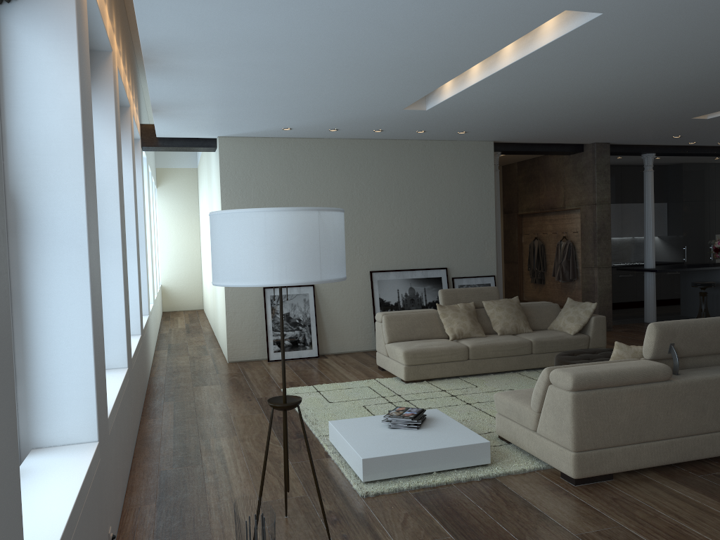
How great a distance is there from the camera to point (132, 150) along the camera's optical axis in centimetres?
632

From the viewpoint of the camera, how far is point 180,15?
3.89 metres

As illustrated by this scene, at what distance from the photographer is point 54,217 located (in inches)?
109

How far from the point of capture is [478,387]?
6403mm

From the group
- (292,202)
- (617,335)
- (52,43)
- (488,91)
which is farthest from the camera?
(617,335)

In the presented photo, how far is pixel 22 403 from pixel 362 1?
9.34 feet

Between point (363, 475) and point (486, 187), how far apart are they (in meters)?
6.22

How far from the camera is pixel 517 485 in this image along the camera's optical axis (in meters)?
3.90

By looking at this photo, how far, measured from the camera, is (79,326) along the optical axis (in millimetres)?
2825

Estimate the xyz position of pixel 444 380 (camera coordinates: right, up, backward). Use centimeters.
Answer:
(92, -120, -681)

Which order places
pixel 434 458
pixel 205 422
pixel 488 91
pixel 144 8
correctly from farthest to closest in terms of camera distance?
pixel 488 91 → pixel 205 422 → pixel 434 458 → pixel 144 8

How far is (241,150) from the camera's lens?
8.27 m

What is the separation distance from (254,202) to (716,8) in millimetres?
5736

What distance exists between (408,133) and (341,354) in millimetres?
3167

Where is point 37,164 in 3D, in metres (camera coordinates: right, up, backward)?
(-1.42, 0.46, -2.76)

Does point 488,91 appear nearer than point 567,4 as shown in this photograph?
No

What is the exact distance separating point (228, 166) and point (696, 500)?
6497mm

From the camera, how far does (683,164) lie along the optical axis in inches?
515

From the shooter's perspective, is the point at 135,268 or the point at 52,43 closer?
the point at 52,43

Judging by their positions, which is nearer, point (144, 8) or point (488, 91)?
point (144, 8)

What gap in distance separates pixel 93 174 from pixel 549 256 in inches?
375

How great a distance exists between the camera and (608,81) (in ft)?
19.4

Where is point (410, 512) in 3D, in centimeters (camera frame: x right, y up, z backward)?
(29, -139, -356)
